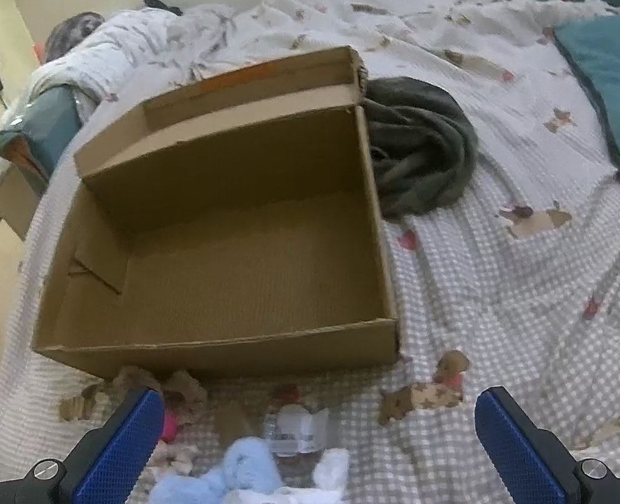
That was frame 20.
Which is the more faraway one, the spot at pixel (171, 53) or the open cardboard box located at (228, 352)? spot at pixel (171, 53)
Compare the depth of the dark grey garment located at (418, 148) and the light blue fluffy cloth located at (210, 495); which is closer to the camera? light blue fluffy cloth
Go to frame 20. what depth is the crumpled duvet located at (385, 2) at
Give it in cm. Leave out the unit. 95.1
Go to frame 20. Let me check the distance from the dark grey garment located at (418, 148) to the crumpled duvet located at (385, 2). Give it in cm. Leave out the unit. 89.6
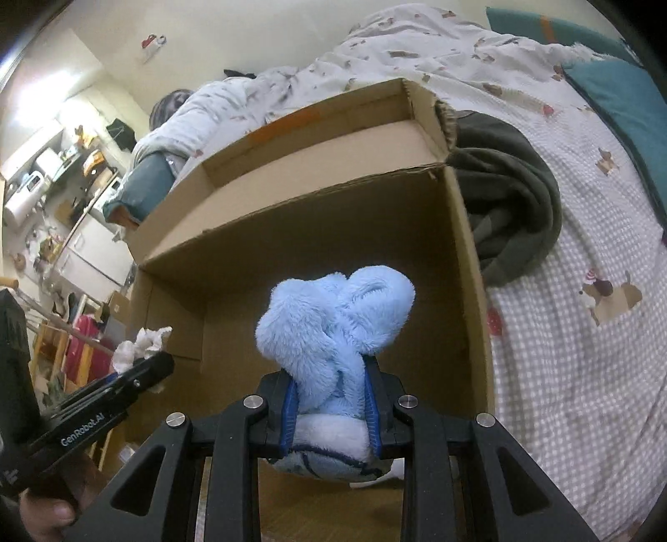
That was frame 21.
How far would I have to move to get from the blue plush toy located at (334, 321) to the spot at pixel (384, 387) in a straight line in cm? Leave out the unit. 3.2
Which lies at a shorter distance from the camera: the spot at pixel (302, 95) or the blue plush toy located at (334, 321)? blue plush toy located at (334, 321)
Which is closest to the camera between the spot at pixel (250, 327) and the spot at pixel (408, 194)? spot at pixel (408, 194)
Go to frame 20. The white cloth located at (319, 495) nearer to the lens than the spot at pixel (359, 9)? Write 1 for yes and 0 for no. 1
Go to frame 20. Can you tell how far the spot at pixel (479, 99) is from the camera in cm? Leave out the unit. 45.7
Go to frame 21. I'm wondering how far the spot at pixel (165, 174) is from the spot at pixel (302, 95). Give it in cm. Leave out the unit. 53.9
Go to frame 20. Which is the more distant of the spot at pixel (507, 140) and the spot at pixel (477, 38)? spot at pixel (477, 38)
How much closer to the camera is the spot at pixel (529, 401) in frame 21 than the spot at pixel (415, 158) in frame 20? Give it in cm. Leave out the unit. 23.5
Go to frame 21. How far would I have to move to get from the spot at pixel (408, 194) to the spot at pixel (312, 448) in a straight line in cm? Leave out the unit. 12.5
